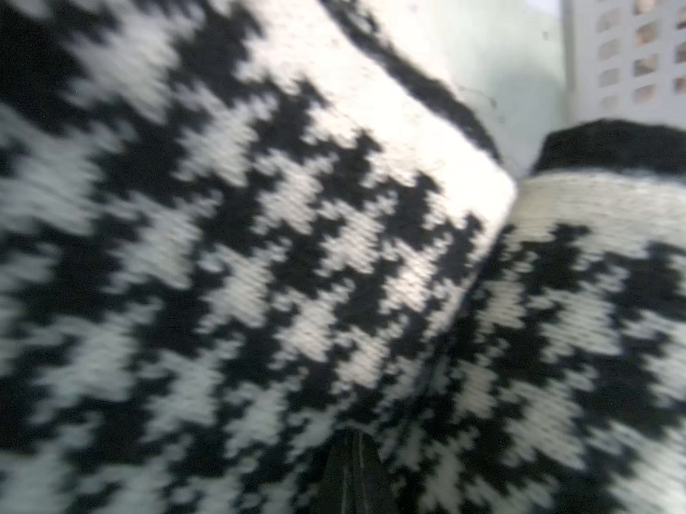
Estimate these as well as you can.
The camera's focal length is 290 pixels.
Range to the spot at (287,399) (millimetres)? 78 mm
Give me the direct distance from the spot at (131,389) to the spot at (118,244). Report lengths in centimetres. 3.1 cm
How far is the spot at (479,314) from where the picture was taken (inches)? 3.3 in
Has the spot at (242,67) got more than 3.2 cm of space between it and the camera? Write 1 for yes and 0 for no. 1
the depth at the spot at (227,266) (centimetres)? 7.0 cm
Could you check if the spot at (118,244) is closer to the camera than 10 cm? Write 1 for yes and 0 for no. 1
